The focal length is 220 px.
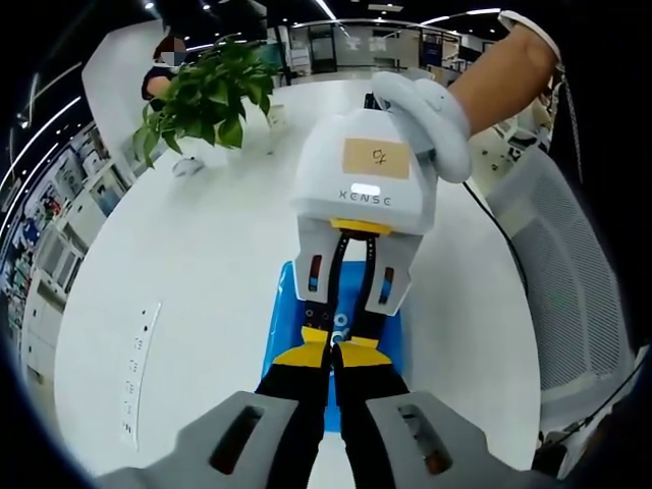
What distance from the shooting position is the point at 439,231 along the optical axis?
30.6 centimetres

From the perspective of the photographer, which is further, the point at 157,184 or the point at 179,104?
the point at 157,184

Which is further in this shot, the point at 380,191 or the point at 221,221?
the point at 221,221

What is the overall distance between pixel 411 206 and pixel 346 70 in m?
6.41

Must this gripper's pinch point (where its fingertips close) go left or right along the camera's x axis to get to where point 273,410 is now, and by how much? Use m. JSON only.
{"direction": "left", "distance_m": 0.020}

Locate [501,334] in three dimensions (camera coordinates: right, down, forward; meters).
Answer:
(0.219, 0.115, 0.195)

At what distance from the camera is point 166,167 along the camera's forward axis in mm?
605

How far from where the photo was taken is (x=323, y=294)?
0.15 meters

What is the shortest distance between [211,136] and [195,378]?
0.44m

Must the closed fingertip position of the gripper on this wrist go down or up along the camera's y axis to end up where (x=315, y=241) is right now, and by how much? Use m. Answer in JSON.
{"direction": "up", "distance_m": 0.061}

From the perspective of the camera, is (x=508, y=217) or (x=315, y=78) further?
(x=315, y=78)

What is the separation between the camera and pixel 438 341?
0.21 metres

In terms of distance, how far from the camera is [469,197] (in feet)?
1.15

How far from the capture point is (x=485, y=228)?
0.30 metres

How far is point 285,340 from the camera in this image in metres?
0.21

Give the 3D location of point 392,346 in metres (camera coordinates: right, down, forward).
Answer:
(0.055, 0.092, 0.174)

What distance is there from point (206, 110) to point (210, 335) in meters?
0.43

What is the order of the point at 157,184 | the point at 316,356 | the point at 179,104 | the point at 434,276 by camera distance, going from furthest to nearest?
1. the point at 157,184
2. the point at 179,104
3. the point at 434,276
4. the point at 316,356

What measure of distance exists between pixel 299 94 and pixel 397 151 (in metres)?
1.24

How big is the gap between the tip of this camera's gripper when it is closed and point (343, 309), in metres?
0.13

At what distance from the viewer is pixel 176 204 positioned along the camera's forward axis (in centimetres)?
42.9

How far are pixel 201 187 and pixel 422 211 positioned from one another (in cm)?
53.8

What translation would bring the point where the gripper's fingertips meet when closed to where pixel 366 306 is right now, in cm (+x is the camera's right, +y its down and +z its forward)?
(2.2, -1.5, 3.5)

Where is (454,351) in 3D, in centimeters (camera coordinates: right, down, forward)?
(14.2, 12.3, 19.7)

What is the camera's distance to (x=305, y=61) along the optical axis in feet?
13.49

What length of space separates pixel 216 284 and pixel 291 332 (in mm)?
143

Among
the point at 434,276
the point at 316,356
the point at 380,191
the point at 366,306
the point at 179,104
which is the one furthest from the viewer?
the point at 179,104
